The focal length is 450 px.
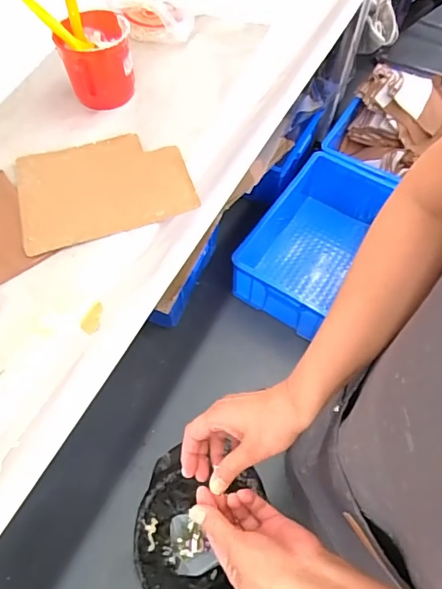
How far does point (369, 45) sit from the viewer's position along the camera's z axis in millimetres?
1597

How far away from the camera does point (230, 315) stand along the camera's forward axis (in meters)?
1.428

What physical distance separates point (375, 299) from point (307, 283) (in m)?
1.108

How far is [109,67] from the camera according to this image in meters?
0.684

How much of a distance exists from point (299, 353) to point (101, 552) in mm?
744

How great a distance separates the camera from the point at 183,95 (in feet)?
2.442

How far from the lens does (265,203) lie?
148.7 centimetres

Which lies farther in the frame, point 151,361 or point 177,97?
point 151,361

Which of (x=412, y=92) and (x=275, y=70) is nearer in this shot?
(x=275, y=70)

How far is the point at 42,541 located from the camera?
3.712 feet

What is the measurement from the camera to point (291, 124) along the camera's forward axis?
1335 millimetres

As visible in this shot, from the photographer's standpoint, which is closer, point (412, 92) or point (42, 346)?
point (42, 346)

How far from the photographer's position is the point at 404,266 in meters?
0.357

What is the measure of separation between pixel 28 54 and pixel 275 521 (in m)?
1.190

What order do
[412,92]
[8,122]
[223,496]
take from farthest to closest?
[412,92] > [8,122] > [223,496]

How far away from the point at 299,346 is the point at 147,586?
2.509ft

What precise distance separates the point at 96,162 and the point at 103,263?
0.184 meters

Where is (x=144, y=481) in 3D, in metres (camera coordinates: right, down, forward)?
(-0.200, 0.488, 1.217)

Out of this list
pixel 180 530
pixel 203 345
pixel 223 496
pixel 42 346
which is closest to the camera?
pixel 223 496

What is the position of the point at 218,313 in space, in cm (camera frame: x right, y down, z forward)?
(-0.9, 5.7, 142.1)

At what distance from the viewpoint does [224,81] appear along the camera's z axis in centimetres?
77.4

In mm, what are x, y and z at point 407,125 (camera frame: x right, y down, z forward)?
(660, -601, 1595)

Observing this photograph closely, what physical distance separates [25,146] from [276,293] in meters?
0.756
